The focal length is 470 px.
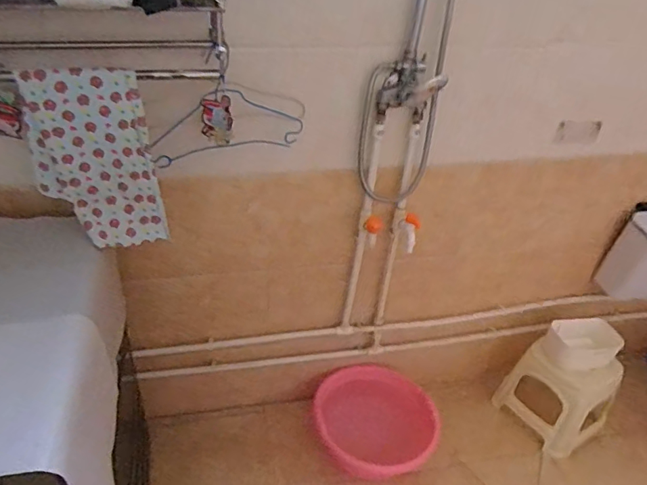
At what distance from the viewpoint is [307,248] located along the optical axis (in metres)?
1.31

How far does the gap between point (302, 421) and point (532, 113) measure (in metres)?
1.11

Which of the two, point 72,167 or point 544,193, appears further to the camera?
point 544,193

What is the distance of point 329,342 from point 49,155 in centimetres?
94.8

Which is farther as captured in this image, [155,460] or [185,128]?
[155,460]

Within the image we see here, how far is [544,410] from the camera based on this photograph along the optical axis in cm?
152.2

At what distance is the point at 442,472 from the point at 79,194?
1257 mm

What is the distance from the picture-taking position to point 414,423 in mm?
1398

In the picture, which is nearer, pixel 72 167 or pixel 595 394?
pixel 72 167

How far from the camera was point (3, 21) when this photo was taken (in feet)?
2.65

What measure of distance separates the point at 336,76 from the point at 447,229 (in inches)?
21.48

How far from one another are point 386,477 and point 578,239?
3.080 ft

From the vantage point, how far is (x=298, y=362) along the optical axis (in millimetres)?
1497

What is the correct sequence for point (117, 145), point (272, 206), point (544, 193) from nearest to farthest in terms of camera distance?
point (117, 145) → point (272, 206) → point (544, 193)

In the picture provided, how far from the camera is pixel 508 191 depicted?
1.38 m

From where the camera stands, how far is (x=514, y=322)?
1603 millimetres

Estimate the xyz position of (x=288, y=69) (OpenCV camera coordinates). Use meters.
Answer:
(-0.079, -0.371, 1.028)

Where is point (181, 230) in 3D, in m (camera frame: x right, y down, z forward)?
(-0.371, -0.031, 1.194)

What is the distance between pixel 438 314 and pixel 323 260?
44.8cm

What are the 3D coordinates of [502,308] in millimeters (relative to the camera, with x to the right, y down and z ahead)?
(573, 216, 1576)

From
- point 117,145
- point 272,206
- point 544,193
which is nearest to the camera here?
point 117,145

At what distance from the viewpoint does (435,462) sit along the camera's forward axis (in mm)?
1459

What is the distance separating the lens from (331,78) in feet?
3.50
